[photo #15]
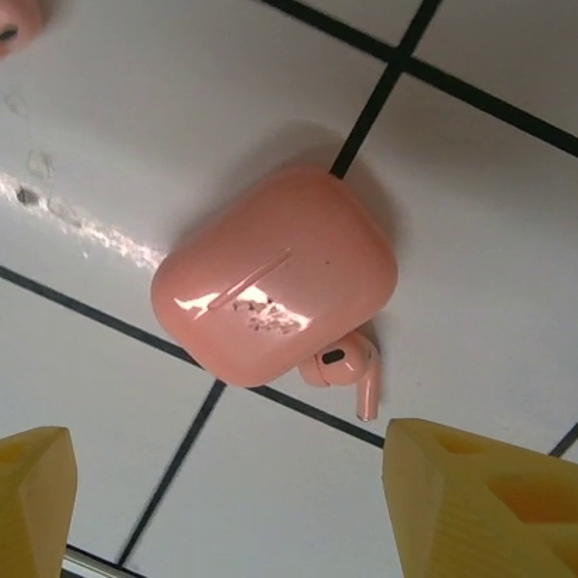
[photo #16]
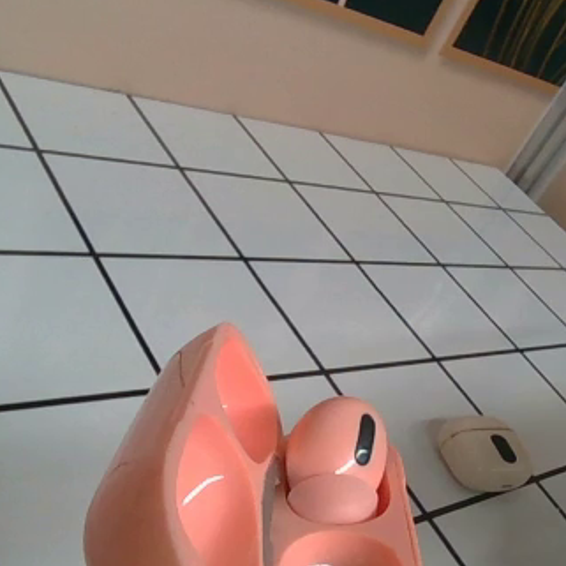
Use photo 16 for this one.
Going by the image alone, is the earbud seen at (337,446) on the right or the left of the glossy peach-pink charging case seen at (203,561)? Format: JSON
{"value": "right"}

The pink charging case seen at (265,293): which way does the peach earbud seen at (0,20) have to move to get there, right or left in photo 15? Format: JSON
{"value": "right"}

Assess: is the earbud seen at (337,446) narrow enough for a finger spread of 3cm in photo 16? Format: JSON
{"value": true}

